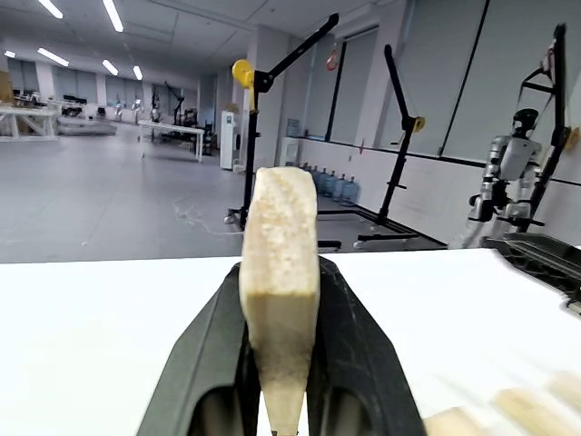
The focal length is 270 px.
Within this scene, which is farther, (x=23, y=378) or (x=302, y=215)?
(x=23, y=378)

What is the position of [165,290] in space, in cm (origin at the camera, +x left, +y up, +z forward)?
(18.2, -7.6, 40.2)

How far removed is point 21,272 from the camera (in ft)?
1.264

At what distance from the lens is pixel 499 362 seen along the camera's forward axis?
368 millimetres

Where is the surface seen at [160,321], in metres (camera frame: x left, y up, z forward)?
(0.162, -0.103, 0.343)

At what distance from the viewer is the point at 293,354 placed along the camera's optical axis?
2.43 inches

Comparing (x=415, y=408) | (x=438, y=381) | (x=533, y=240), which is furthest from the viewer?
(x=438, y=381)

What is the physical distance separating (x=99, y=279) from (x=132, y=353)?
0.168 metres

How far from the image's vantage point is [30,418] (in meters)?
0.215

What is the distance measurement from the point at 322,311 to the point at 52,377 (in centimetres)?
31.6

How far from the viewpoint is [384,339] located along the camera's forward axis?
61mm

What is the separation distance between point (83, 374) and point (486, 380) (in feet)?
1.442

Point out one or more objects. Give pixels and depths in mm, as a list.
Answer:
- short pale wooden crossbar (279, 272): 55 mm

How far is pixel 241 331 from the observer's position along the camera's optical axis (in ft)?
0.197

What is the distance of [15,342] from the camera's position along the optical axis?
0.916ft

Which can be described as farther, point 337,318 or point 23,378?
point 23,378

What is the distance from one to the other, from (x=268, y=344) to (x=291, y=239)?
0.93 inches

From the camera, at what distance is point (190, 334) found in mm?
60
